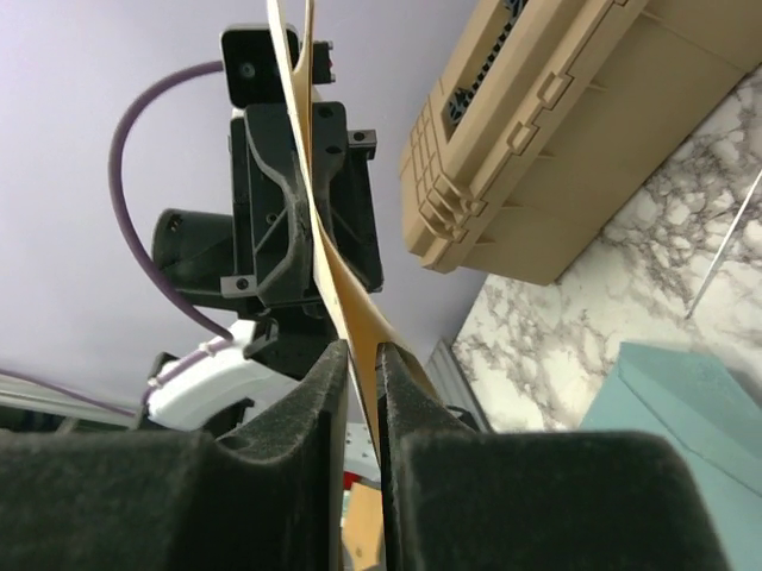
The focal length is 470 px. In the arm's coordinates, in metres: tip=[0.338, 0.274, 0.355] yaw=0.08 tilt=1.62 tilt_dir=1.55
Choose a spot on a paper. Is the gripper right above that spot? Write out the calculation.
Paper: pixel (358, 320)
Where the gripper would land: (366, 349)
Gap right in the picture ≈ 0.006 m
Gap up in the picture ≈ 0.006 m
Picture right, in the arm's axes = (cos(yaw), sin(yaw)) = (cos(0.08), sin(0.08)) = (0.997, 0.080)
Picture up, in the arm's axes = (-sin(yaw), cos(yaw)) = (-0.080, 0.997)
Move = gap right × picture right + gap up × picture up = 0.006 × (0.997, 0.080) + 0.006 × (-0.080, 0.997) = (0.006, 0.006) m
Goal = tip + move = (0.338, 0.274) + (0.006, 0.006) = (0.344, 0.280) m
Distance to move = √(0.006² + 0.006²) = 0.008 m
Lined up (within 0.02 m)? 0.008 < 0.02, so yes
